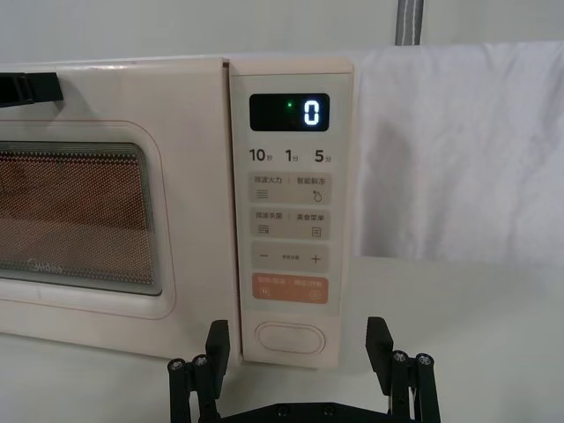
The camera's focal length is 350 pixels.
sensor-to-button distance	28 centimetres
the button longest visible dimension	6 centimetres
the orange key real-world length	6 centimetres
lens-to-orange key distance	27 centimetres
